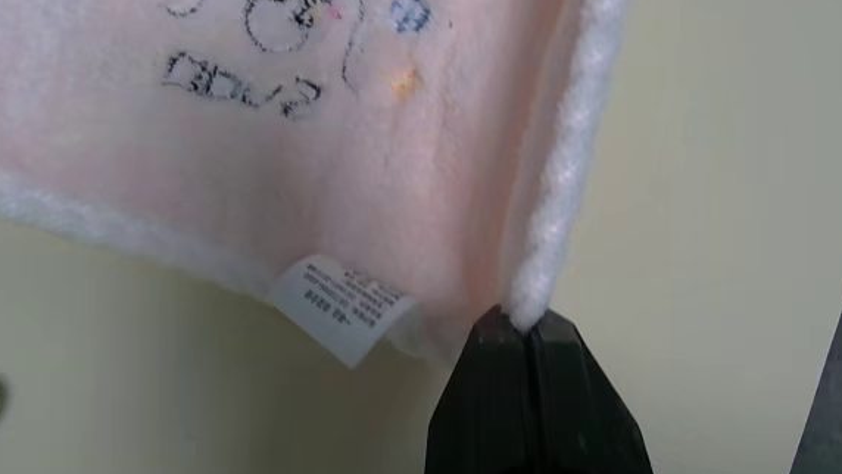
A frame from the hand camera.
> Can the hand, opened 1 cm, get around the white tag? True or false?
False.
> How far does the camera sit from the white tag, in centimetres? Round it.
16 cm, roughly.
